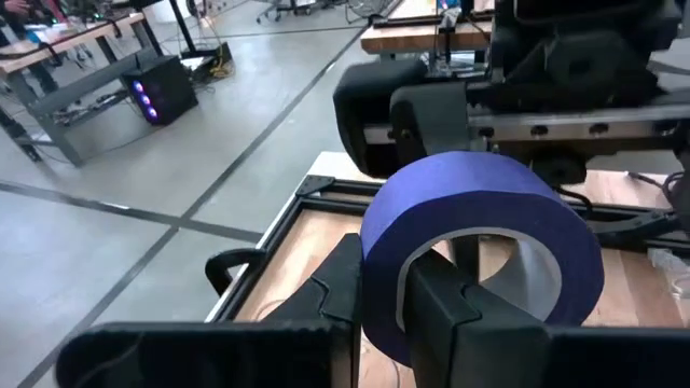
What's the camera depth reading for the point at (616, 320)?
(1) 86 cm (2) 41 cm
(2) 41 cm
From this vantage point, how far off is the point at (245, 89)?
(1) 628 cm (2) 367 cm
(2) 367 cm
What's the depth of the point at (169, 104) in this frame?
(1) 619 cm (2) 325 cm
(2) 325 cm
